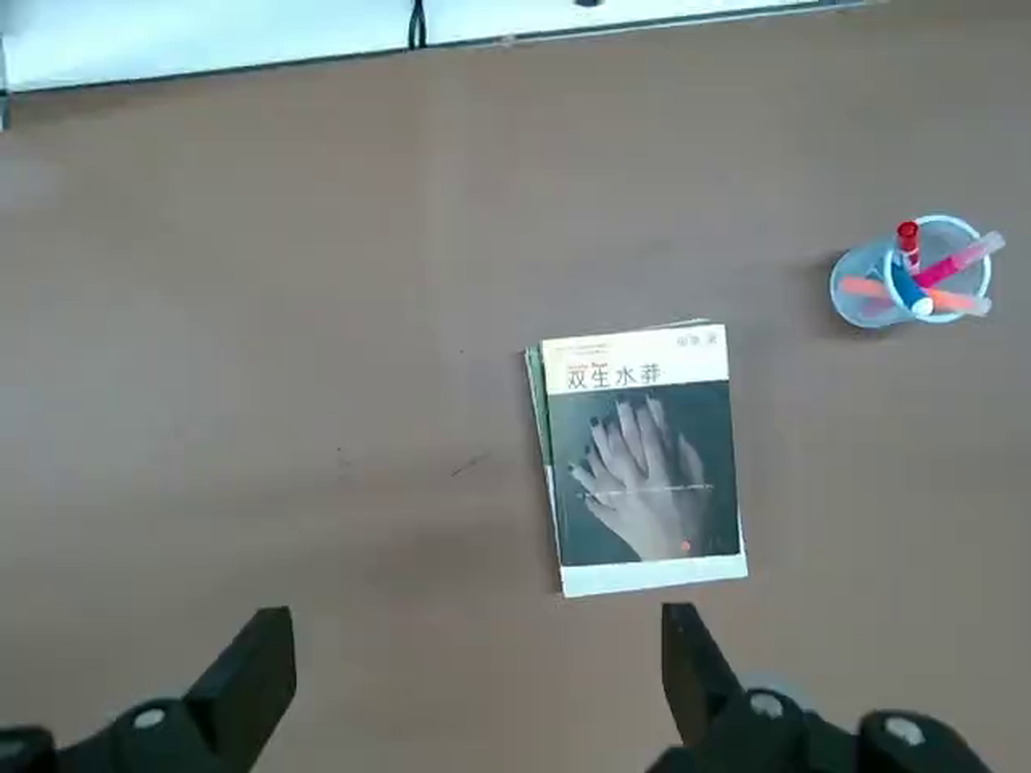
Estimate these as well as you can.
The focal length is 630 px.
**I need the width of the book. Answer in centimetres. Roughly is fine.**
17

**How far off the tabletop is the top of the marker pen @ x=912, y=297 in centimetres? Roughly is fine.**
11

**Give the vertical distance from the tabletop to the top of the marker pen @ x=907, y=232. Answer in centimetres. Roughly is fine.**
12

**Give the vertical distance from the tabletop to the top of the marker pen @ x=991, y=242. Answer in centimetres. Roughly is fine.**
10

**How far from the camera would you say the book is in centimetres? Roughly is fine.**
57

